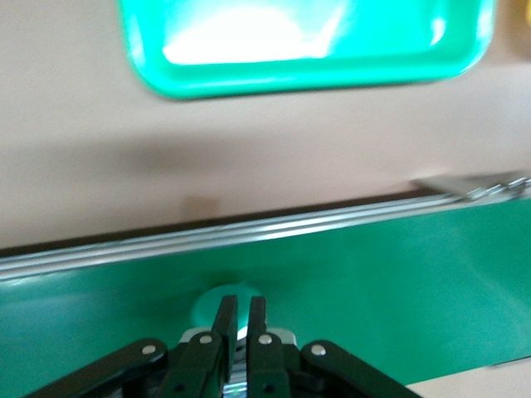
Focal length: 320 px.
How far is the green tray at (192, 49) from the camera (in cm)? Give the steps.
True span ≈ 25.2 cm
Edges: (127, 48), (485, 48)
Apparent span = 485 − 127 = 358 px
Distance from the camera = focal length × true span ÷ apparent span = 320 × 25.2 ÷ 358 = 22.5 cm
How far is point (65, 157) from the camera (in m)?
0.229
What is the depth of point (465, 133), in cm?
28.0
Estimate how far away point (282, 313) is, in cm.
21.7
